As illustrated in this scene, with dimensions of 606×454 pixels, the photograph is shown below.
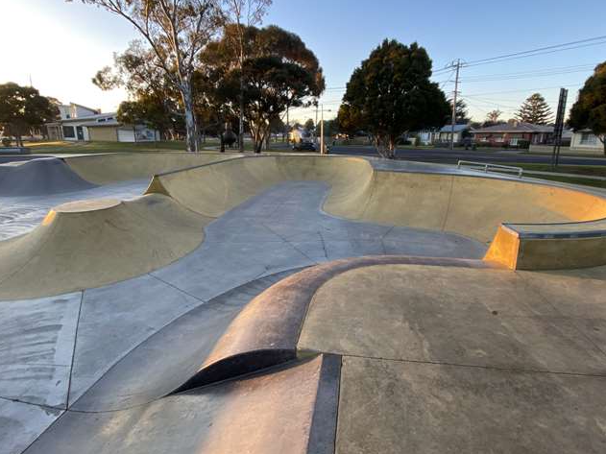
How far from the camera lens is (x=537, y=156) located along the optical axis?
32.7 metres

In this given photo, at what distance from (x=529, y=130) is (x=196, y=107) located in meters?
57.3

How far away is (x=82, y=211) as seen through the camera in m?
6.96

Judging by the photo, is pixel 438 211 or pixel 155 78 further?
pixel 155 78

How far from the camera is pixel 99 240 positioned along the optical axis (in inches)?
264

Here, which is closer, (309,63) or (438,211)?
(438,211)

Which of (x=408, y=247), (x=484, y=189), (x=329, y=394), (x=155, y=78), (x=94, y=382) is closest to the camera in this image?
(x=329, y=394)

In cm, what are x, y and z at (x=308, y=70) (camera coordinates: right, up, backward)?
(69, 1642, -3075)

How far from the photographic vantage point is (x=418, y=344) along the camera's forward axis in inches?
107

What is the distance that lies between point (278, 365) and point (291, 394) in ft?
1.36

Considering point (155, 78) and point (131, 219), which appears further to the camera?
point (155, 78)

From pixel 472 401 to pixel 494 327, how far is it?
106cm

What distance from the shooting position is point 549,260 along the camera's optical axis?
4152 millimetres

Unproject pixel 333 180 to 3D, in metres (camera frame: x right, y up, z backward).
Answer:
(1.76, 2.61, -16.65)

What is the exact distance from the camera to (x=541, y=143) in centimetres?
4815

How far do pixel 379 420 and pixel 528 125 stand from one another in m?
72.8

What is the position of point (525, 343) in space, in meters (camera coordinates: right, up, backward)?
(2.00, -1.03, -2.70)

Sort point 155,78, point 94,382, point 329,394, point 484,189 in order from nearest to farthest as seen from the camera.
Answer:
point 329,394 → point 94,382 → point 484,189 → point 155,78

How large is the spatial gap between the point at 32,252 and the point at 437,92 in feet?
83.8

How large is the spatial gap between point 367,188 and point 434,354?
9049 mm

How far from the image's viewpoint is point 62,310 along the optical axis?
5063 millimetres

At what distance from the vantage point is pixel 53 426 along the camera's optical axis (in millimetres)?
3131

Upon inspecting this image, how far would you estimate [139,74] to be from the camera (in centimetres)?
3142
